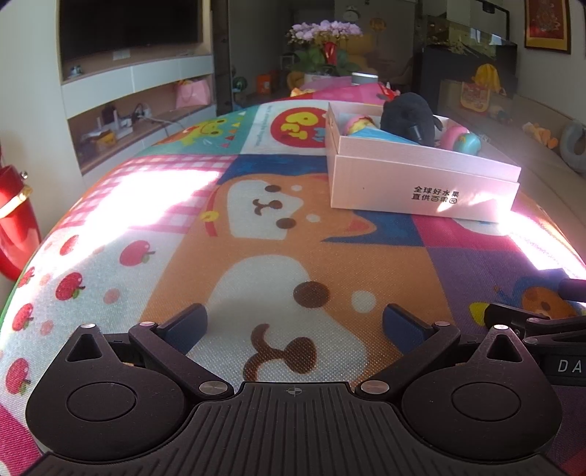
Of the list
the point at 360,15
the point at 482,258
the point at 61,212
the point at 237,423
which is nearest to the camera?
the point at 237,423

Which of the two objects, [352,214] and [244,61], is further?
[244,61]

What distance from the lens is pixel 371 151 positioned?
0.698 ft

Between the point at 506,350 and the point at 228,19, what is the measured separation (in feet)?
10.903

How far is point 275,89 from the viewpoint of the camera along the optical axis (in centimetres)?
426.8

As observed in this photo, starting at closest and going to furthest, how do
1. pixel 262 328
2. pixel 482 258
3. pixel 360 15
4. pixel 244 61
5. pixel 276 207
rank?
pixel 262 328, pixel 482 258, pixel 276 207, pixel 244 61, pixel 360 15

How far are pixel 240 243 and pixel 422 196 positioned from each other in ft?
0.543

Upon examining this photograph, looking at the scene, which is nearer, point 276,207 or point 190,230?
point 190,230

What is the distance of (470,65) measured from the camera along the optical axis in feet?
5.364

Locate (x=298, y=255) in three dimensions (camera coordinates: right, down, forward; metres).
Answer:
(0.003, 0.009, 0.202)

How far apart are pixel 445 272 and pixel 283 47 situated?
5945mm

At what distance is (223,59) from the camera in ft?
7.838

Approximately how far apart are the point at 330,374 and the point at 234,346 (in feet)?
0.177

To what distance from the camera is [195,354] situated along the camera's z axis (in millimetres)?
136

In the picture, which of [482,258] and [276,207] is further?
[276,207]

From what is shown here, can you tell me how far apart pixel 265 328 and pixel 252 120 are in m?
0.393

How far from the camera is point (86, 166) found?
1182 millimetres

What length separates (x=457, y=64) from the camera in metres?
1.671

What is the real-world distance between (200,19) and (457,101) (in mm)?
2411

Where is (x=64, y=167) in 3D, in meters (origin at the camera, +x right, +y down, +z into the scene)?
(-1.185, -0.384, 1.008)

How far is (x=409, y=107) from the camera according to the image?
274 mm

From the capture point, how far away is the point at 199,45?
6.677 ft

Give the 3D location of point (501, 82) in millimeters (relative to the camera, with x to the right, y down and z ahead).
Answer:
(1839, -1413, 1583)
